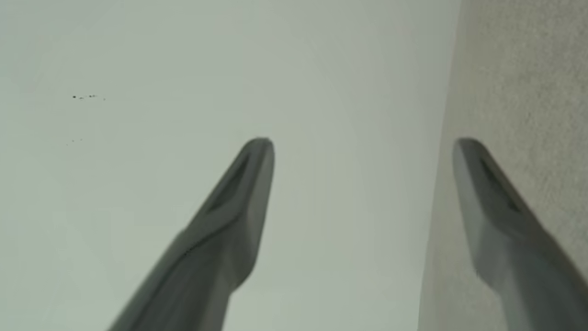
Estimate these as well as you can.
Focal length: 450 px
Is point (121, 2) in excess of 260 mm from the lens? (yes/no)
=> Yes
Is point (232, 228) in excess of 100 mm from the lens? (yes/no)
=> No
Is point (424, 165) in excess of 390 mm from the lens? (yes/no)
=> Yes
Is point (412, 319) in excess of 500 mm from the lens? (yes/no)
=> Yes
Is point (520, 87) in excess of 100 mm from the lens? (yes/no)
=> Yes
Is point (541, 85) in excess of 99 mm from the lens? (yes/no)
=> Yes
